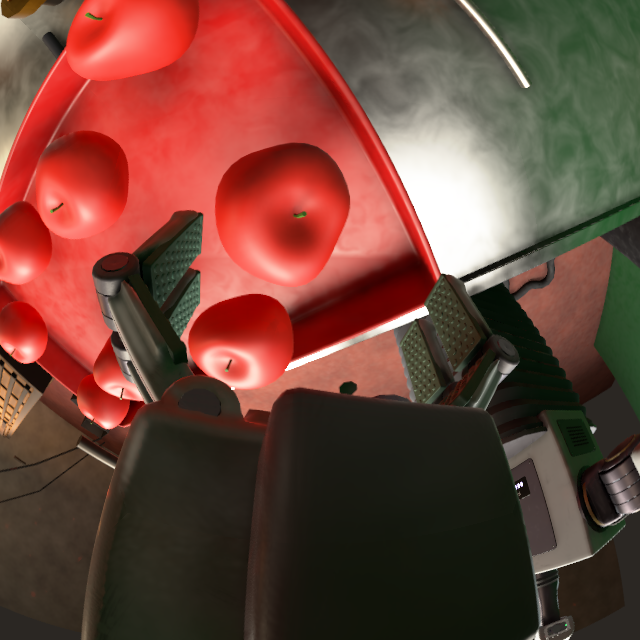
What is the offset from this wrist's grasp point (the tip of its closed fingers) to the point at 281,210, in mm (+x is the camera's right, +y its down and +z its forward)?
(-21, -50, 28)

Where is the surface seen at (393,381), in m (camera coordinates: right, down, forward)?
(0.526, 0.440, 1.962)

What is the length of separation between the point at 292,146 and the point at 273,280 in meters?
0.088

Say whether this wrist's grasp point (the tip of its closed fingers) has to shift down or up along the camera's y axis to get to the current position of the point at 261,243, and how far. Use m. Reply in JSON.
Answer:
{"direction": "up", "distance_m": 0.029}

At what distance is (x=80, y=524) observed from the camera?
2.268m

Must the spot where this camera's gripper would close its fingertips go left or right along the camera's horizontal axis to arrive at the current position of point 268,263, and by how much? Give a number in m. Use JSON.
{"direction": "left", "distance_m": 0.030}

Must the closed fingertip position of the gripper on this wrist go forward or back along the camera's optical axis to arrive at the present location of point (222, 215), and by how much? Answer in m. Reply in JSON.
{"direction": "forward", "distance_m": 0.025}

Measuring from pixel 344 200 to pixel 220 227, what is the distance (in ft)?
0.264

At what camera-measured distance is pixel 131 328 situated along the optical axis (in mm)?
61

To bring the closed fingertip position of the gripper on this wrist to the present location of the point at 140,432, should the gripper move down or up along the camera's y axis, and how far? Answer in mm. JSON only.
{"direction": "down", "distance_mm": 35}

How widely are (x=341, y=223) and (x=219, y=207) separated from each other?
0.079 meters

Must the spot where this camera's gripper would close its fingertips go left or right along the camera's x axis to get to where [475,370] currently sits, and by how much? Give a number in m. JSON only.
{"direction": "right", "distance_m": 0.051}

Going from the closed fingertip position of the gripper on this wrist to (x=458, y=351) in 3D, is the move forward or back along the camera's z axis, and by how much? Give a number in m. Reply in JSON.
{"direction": "back", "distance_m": 0.028}

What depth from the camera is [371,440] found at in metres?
0.027

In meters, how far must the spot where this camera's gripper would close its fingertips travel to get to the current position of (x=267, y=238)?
0.052

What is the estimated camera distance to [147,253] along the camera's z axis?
0.263ft

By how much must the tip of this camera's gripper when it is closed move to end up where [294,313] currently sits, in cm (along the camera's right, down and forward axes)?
(-3.4, 0.7, 26.4)

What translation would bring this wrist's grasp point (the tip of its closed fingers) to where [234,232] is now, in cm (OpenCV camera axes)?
(-4.9, -3.6, 2.5)

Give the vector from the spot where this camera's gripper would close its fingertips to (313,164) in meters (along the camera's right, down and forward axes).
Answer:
(-0.002, -0.078, 0.020)

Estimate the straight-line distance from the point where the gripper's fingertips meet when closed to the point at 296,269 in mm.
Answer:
47
